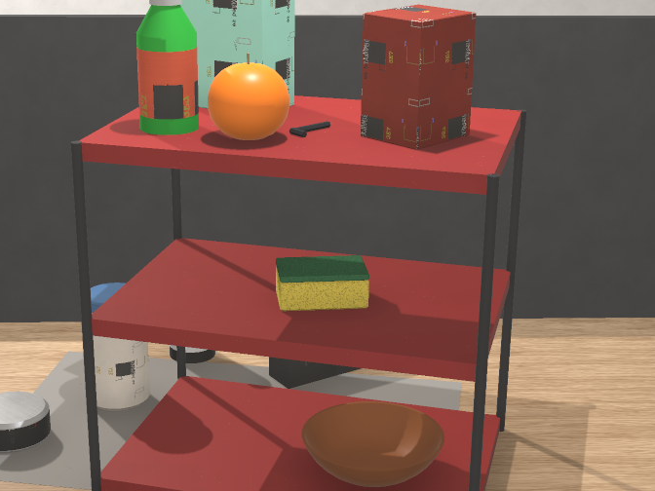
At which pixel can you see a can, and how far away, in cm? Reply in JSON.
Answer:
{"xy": [10, 422], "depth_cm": 127.4}

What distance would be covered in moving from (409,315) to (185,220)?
76.0 cm

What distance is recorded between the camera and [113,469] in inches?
48.05

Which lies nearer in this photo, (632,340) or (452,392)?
(452,392)

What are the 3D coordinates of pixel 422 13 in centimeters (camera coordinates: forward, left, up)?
(108.3, -8.5, 20.9)

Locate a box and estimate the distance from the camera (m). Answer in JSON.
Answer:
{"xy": [417, 75], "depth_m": 1.054}

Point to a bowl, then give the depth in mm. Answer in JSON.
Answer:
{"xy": [372, 442], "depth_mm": 1266}

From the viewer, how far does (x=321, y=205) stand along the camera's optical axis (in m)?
1.859

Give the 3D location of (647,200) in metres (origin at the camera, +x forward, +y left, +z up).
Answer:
(1.885, -0.499, 0.071)

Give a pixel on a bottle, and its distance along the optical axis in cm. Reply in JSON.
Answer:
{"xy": [168, 70], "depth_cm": 109.6}

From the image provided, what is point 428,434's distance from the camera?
1.240 metres

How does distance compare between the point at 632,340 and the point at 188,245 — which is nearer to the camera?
the point at 188,245

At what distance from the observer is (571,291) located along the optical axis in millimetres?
1930

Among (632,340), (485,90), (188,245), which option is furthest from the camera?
(485,90)

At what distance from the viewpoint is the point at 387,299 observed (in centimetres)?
120.2

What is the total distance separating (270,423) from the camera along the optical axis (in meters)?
1.318

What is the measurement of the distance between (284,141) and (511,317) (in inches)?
13.97

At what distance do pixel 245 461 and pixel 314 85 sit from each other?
72.6cm

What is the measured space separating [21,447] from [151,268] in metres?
0.237

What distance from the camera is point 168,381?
145.0 centimetres

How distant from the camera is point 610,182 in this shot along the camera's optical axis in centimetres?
187.2
